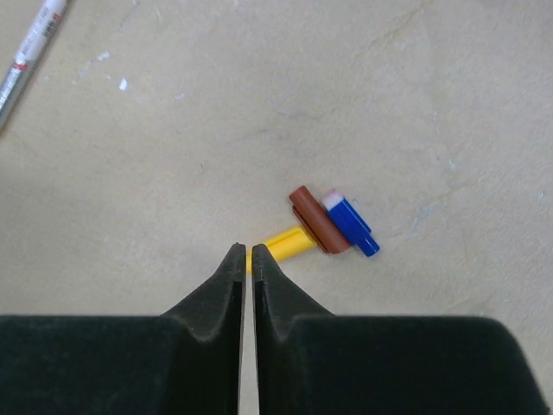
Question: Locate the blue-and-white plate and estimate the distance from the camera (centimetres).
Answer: No blue-and-white plate in view, so I can't say.

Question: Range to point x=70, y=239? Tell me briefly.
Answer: 23.2 centimeters or so.

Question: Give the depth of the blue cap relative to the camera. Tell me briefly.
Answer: Maybe 20.1 centimeters.

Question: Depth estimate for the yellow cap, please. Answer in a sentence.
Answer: It's 20.8 centimeters away.

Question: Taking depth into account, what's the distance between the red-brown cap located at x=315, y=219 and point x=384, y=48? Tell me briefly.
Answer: Approximately 9.6 centimeters.

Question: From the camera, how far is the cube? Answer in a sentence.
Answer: I can't find the cube in this picture.

